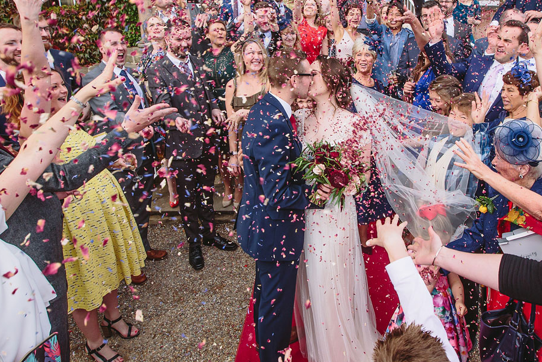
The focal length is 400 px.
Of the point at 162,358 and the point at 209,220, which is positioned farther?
the point at 209,220

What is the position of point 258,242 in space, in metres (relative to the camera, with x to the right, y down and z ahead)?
(-0.07, 0.39, 2.70)

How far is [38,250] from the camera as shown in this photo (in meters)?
2.32

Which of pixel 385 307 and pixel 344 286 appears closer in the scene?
pixel 344 286

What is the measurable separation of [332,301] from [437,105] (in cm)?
188

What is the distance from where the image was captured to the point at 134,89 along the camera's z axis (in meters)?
4.15

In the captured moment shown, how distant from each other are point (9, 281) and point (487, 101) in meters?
3.92

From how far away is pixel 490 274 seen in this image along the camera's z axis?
5.50 ft

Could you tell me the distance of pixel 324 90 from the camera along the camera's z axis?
291cm

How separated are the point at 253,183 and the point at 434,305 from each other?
4.70 ft

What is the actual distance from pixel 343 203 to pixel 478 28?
1079cm

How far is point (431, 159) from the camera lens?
2.76 m

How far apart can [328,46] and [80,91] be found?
14.5ft

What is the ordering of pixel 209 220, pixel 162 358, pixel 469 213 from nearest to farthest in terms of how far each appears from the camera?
pixel 469 213 < pixel 162 358 < pixel 209 220

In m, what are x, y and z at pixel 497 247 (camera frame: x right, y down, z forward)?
(1.38, 0.40, 2.36)

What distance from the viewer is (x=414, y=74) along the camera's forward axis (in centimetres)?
470

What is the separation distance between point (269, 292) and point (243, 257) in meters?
1.79

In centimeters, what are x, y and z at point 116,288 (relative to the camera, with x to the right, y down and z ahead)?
(-121, 84, 345)

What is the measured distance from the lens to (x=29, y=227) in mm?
2274

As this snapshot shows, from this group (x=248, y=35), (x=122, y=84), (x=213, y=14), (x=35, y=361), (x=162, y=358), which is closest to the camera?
(x=35, y=361)

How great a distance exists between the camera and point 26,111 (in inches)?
101

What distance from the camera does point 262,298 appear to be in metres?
2.77

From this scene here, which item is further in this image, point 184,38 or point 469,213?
point 184,38
